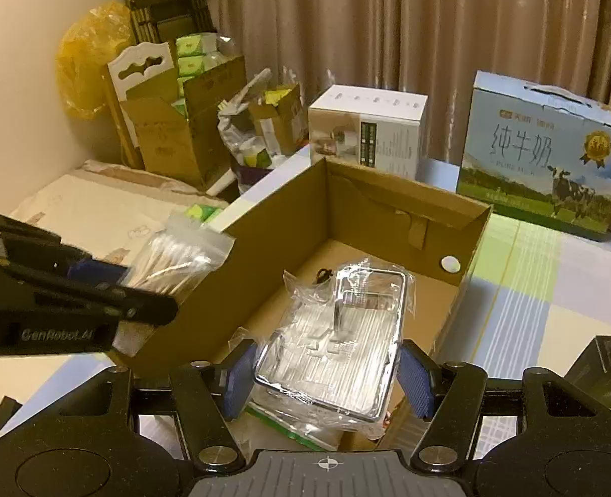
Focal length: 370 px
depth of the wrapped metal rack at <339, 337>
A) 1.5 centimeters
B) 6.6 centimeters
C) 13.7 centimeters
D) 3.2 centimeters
C
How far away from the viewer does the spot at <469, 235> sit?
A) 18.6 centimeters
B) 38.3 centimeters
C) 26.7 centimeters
B
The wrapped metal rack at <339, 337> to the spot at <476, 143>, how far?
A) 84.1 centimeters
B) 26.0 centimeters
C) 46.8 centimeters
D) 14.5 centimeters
C
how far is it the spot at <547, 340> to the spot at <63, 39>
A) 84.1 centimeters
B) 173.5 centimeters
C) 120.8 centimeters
B
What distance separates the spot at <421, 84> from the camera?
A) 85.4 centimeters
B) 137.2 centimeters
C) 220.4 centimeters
B
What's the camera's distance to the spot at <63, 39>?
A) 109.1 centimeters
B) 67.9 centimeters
A
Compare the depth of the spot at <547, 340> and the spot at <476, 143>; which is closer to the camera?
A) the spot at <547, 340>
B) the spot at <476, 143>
A
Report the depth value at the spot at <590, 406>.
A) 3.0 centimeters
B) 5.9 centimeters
B
